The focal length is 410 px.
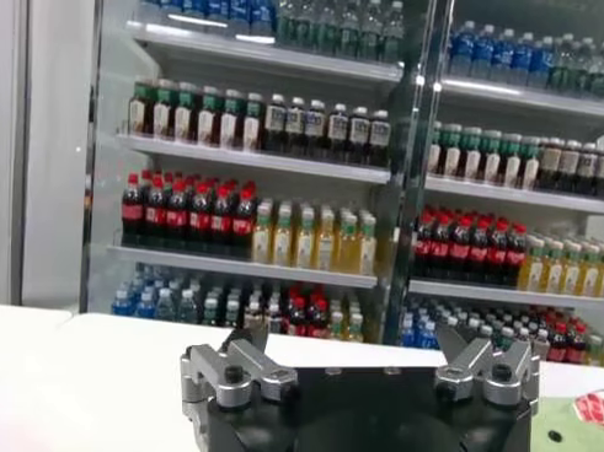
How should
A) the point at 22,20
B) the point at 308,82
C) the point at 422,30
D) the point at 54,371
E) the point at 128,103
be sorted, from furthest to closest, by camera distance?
1. the point at 22,20
2. the point at 308,82
3. the point at 128,103
4. the point at 422,30
5. the point at 54,371

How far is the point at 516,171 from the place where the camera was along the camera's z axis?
1396 mm

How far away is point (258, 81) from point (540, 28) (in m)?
1.143

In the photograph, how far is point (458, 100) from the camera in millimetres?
1516

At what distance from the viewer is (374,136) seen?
1.384 meters

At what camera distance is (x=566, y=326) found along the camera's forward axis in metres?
1.453

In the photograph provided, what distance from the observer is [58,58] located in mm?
1886

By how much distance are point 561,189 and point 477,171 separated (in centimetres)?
32.9

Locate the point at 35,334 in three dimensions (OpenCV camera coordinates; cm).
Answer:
(-36.9, 15.1, 58.3)

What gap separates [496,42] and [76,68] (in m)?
1.765

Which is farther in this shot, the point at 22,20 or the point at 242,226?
the point at 22,20

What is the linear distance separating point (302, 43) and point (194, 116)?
437 millimetres

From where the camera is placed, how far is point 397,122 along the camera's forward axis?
4.399 ft

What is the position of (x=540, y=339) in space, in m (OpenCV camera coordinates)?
(0.877, 0.417, 1.417)

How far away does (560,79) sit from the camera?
1.410m

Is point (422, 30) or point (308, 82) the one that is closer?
point (422, 30)

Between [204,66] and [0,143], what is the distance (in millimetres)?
1082

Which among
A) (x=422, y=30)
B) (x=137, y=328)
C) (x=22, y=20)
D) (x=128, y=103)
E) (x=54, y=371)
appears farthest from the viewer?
(x=22, y=20)

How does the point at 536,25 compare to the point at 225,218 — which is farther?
the point at 536,25

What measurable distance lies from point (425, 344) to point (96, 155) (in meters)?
1.242

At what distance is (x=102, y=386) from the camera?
487 mm

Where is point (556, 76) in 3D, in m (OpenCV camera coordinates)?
(0.924, -0.541, 1.407)

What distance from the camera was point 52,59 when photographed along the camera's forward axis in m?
1.887
